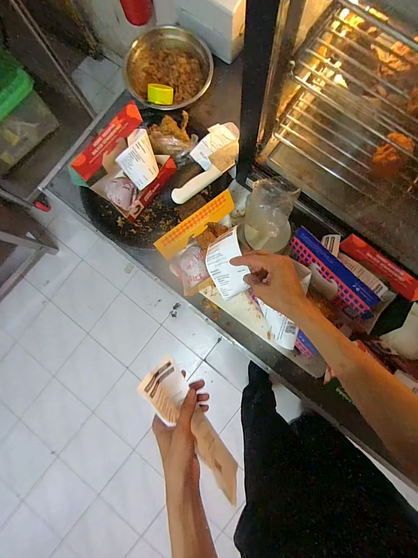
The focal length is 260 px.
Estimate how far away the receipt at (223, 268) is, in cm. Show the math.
Endpoints: (219, 236), (235, 296)
True size ~ 11.7 cm
Size in the image = sqrt((235 - 219)**2 + (296 - 236)**2) = 62 px
Depth = focal length * true size / size in the image = 260 * 11.7 / 62 = 49.1 cm
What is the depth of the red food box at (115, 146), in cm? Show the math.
Endpoints: (140, 113), (74, 183)
True size ~ 20.5 cm
Size in the image = sqrt((140 - 74)**2 + (183 - 113)**2) = 96 px
Depth = focal length * true size / size in the image = 260 * 20.5 / 96 = 55.5 cm
